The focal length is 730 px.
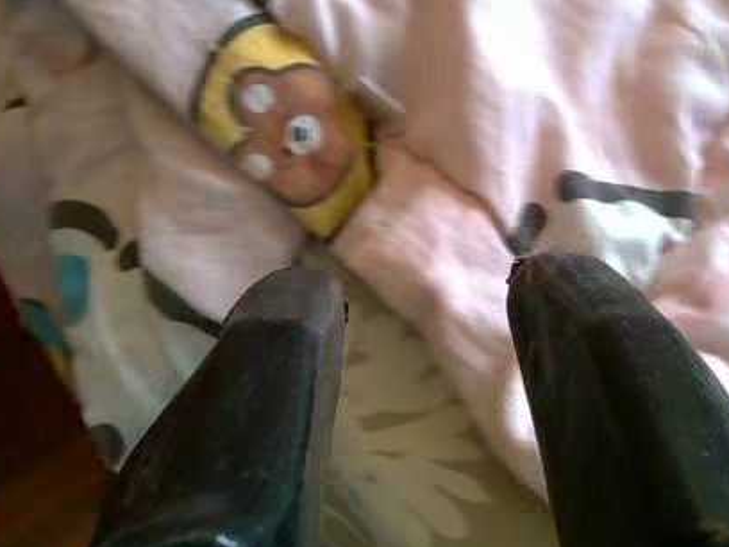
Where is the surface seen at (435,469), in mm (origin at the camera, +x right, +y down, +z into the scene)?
(24, 67, 247)

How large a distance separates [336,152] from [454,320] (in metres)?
0.076

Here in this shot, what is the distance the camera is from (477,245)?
0.236m

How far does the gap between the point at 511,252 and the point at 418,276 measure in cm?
3.2

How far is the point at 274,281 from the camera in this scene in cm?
8.9

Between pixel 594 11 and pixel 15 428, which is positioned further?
pixel 15 428

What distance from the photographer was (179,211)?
26.4cm

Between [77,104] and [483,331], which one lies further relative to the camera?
[77,104]

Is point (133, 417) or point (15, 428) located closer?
point (133, 417)

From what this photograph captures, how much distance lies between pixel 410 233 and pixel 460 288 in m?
0.026

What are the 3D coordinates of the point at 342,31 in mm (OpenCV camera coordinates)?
(-8, -87, 255)

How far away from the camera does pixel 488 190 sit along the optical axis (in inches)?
9.43

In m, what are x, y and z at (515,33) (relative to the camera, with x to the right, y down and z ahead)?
(0.055, -0.087, 0.255)

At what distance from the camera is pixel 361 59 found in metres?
0.255

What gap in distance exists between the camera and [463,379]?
0.226 m

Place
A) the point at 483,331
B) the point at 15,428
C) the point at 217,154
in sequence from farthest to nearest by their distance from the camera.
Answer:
1. the point at 15,428
2. the point at 217,154
3. the point at 483,331

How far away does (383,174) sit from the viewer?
10.00 inches

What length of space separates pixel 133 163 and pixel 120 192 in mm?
13

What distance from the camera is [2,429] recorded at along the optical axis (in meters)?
0.772

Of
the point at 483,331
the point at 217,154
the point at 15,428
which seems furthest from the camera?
the point at 15,428

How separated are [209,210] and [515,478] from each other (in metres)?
0.141

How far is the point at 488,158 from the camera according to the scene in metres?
0.241
